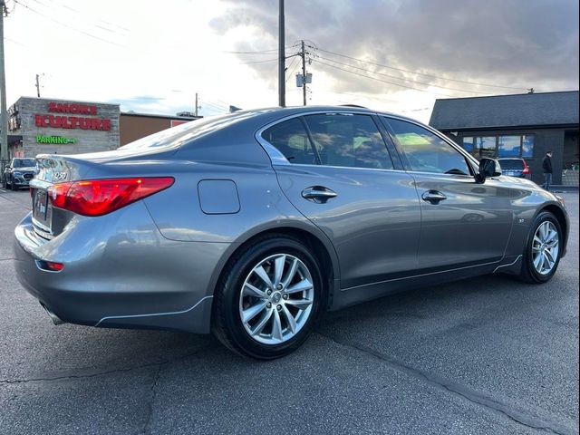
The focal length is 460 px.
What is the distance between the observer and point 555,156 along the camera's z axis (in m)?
25.7

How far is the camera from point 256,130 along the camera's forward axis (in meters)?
3.02

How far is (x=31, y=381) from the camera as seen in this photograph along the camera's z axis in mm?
2637

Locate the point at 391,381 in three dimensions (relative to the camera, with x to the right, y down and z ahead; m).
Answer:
(0.59, 0.95, 2.65)

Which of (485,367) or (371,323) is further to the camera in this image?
(371,323)

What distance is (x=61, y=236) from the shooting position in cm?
243

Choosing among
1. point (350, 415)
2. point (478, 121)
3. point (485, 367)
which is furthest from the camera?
point (478, 121)

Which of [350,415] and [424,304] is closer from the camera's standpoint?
[350,415]

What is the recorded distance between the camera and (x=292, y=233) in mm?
2955

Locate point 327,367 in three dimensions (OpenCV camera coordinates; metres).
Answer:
(0.23, 0.93, 2.83)

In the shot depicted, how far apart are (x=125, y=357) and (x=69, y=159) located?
1.30 meters

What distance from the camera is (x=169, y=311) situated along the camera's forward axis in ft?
8.28

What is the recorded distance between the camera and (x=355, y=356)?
2979mm

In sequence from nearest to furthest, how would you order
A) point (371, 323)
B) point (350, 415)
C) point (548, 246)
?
point (350, 415)
point (371, 323)
point (548, 246)

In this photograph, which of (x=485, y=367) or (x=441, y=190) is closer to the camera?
(x=485, y=367)

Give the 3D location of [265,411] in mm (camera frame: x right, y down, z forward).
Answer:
(-128, 999, 2348)

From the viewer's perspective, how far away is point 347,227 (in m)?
3.10

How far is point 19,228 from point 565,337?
12.8 ft

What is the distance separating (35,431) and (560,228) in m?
4.92

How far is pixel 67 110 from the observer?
105 feet

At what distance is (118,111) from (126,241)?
35.0 metres

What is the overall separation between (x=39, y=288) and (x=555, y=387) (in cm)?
293

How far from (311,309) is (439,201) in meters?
1.44
